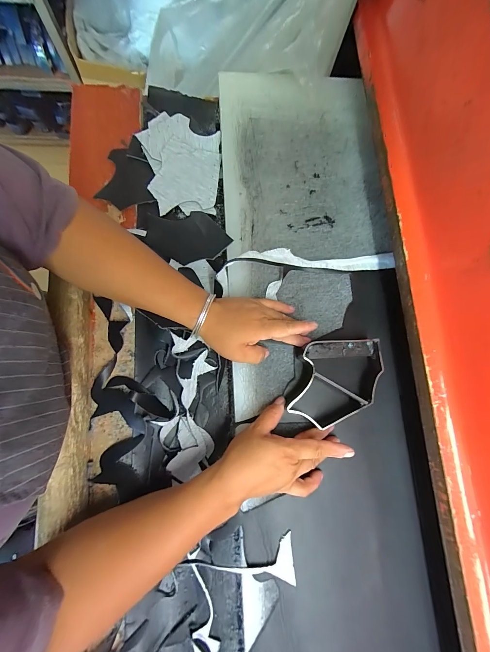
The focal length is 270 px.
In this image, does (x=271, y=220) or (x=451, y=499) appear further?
(x=271, y=220)

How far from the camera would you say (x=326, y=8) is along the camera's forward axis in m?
0.371

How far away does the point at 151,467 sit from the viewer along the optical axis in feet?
1.187

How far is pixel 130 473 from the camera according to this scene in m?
0.355

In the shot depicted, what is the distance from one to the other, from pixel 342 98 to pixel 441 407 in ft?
1.698

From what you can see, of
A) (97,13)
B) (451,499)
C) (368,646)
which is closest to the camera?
(451,499)

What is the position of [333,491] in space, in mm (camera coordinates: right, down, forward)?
(120, 227, 368)

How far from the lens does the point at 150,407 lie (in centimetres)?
36.5

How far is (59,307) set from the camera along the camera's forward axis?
13.52 inches

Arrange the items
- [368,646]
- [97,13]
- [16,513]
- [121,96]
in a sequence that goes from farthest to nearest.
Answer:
[97,13], [121,96], [368,646], [16,513]

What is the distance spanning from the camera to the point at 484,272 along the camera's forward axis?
279mm

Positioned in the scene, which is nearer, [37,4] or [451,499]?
[451,499]

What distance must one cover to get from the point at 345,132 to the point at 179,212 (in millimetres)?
313

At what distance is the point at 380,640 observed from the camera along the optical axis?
34.2cm

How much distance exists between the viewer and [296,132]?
0.446m

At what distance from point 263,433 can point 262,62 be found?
0.590 m

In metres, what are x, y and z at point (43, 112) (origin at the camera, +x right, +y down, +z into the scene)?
(-0.879, -0.932, 1.175)

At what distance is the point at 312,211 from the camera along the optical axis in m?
0.432

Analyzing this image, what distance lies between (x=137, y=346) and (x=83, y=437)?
0.436 feet

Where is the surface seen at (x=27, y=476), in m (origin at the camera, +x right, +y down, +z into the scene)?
(-0.163, 0.113, 0.202)

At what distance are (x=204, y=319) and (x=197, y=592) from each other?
358 millimetres

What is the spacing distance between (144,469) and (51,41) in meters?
1.409

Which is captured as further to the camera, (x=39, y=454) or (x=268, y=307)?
(x=268, y=307)
